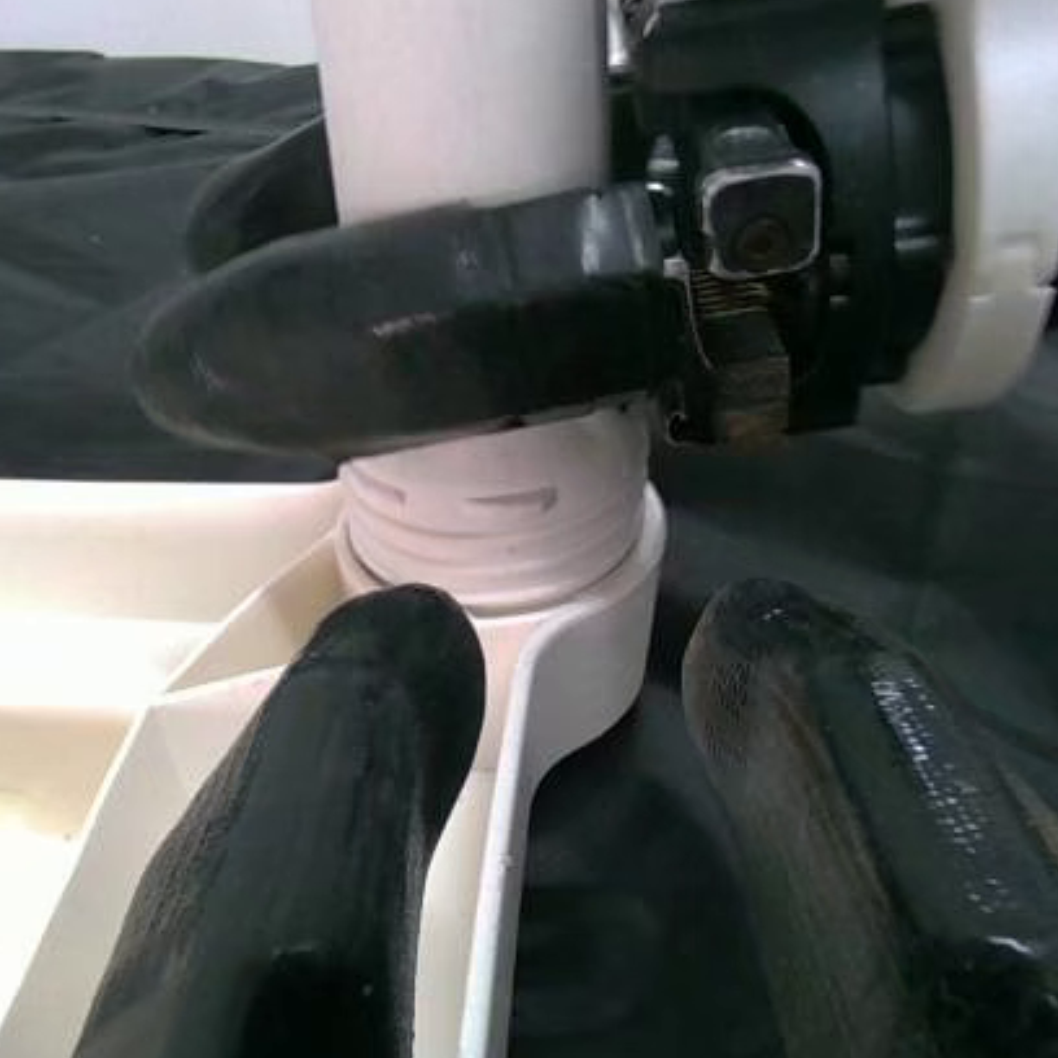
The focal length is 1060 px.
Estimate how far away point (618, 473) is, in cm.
16.1
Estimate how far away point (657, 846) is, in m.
0.189
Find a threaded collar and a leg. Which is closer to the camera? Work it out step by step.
Threaded collar: at (493, 517), depth ≈ 15.6 cm
Leg: at (449, 63), depth ≈ 11.6 cm
Compare the depths: 11.6 < 15.6
Answer: leg
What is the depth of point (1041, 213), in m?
0.114
